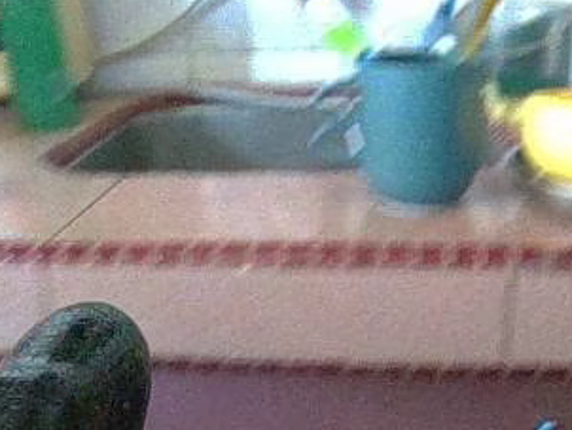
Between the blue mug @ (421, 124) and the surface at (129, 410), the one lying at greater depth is the blue mug @ (421, 124).
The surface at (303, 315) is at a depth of 45.9 cm.
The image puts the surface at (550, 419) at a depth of 52.4 cm.
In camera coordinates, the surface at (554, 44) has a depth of 82.9 cm.
